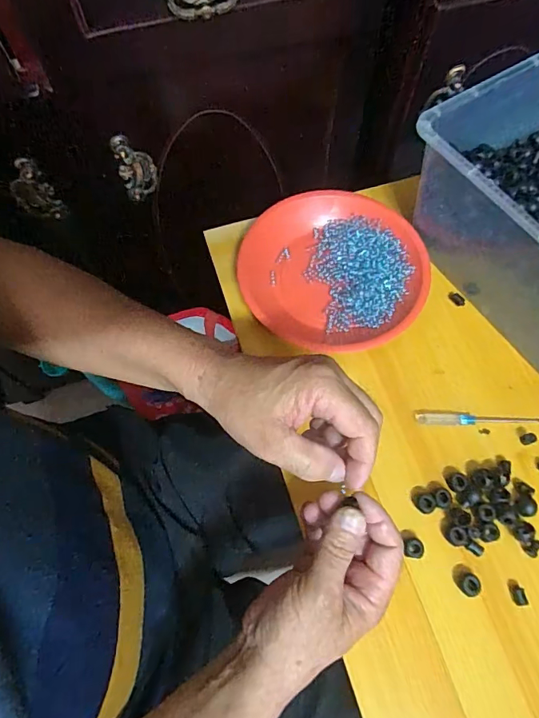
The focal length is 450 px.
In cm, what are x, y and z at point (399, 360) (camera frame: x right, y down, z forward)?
(13.0, 0.2, 45.1)

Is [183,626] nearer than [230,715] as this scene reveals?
No

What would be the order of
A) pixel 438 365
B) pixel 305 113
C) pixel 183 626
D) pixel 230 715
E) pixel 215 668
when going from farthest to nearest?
pixel 305 113 > pixel 438 365 > pixel 183 626 > pixel 215 668 > pixel 230 715

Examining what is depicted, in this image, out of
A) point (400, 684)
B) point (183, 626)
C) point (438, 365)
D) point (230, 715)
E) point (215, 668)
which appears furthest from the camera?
point (438, 365)

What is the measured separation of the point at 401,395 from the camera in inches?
17.28

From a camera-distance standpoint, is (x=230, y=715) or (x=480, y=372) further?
(x=480, y=372)

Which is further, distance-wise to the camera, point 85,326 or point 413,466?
point 413,466

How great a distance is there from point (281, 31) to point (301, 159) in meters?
0.17

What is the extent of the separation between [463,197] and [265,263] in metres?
0.21

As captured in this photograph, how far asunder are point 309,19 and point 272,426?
0.38m

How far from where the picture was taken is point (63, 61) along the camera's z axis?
39.9cm

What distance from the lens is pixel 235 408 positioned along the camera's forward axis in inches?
11.53

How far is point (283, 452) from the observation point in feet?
0.95

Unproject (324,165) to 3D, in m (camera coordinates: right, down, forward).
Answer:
(0.072, -0.254, 0.590)

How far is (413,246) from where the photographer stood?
0.50m

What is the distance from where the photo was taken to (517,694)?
0.35 metres

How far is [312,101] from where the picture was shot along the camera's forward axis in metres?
0.50

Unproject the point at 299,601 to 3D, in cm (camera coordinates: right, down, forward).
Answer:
(1.9, 15.4, 28.5)

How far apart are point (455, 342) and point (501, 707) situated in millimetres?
313

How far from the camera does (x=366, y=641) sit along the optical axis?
0.37 m

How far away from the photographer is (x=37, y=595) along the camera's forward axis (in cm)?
25.9

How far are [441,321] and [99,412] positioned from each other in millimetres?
360

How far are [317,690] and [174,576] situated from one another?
18.2cm
